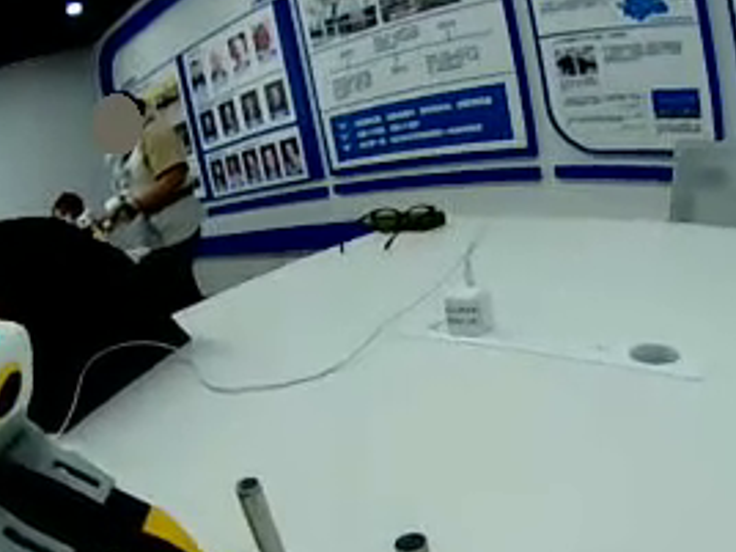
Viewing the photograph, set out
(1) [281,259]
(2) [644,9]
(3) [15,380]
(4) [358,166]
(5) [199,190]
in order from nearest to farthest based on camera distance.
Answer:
1. (3) [15,380]
2. (2) [644,9]
3. (4) [358,166]
4. (1) [281,259]
5. (5) [199,190]

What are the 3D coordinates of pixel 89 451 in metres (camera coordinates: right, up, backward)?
(-0.244, -0.139, -0.442)

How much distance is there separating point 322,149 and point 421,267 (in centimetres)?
237.5

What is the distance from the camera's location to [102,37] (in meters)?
4.266

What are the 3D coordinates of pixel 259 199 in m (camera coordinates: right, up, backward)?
(-0.668, 0.500, -3.570)

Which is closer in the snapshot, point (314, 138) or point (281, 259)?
point (314, 138)

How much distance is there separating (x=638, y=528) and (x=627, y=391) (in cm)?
14.8

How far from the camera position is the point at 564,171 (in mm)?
2224

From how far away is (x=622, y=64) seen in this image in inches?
75.34

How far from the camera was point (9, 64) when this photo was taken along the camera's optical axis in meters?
3.941

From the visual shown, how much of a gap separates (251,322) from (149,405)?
221mm

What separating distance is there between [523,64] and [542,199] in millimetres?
574

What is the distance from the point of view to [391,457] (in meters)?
0.340

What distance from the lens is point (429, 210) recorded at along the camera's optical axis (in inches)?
43.34

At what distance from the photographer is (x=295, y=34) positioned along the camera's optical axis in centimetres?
292.0

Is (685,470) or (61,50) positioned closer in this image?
(685,470)

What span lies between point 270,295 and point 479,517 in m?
0.608

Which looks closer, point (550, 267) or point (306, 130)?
point (550, 267)

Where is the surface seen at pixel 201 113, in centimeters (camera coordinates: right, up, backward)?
(-107.9, 112.6, -365.8)

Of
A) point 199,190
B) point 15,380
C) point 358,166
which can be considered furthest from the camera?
point 199,190

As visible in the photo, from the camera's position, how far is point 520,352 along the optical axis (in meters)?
0.464

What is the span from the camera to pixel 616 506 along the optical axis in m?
0.251

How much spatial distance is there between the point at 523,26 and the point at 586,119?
45.5 centimetres
